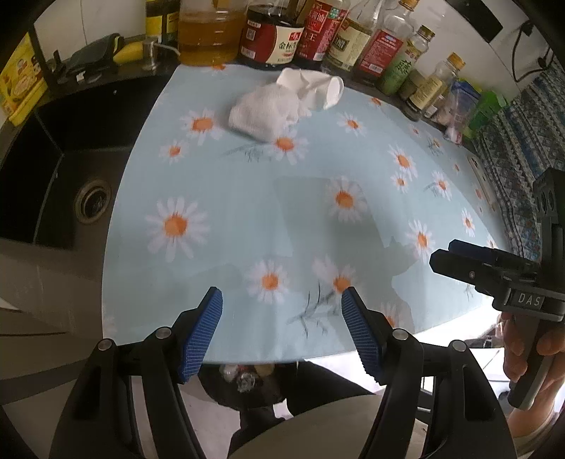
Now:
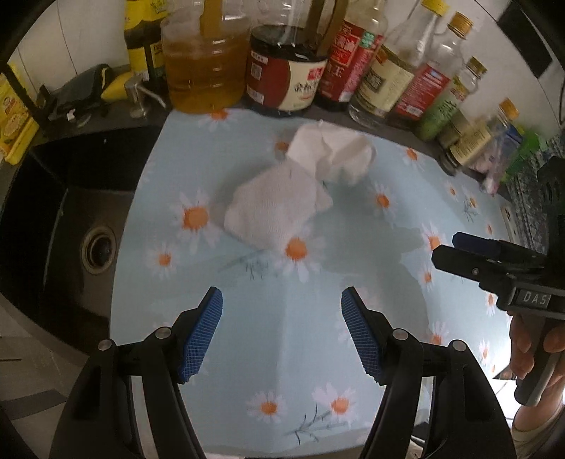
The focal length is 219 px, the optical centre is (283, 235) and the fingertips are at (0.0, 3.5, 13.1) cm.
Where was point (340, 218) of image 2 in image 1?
[318, 128]
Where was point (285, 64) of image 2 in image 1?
[273, 28]
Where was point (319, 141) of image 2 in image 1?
[298, 77]
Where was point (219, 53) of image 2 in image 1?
[223, 20]
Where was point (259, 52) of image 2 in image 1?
[254, 20]
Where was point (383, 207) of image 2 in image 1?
[353, 128]
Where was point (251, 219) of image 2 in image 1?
[251, 111]
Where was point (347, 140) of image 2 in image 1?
[320, 77]
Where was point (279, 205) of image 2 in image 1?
[273, 101]
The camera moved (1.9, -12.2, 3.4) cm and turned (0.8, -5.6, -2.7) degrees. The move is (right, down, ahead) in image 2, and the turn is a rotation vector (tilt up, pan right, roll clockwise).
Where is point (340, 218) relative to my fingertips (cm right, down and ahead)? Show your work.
Same point in image 1: (318, 128)
Lens distortion: too large to triangulate
Depth by eye ≈ 23.7 cm
Right of the camera ≈ 6.3 cm
Down from the camera ≈ -2.0 cm
Offset = (right, down, depth) - fingertips = (6.3, -2.0, 23.7) - (0.0, 3.5, 13.1) = (6.3, -5.5, 10.6) cm
Between the fingers? no
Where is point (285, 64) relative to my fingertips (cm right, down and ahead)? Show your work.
Same point in image 1: (273, 28)
Lens distortion: too large to triangulate
Depth by eye ≈ 18.6 cm
Right of the camera ≈ 0.2 cm
Down from the camera ≈ -18.9 cm
Offset = (right, down, depth) - fingertips = (0.2, -18.9, 18.6) - (0.0, 3.5, 13.1) = (0.2, -22.4, 5.5) cm
Between the fingers? no
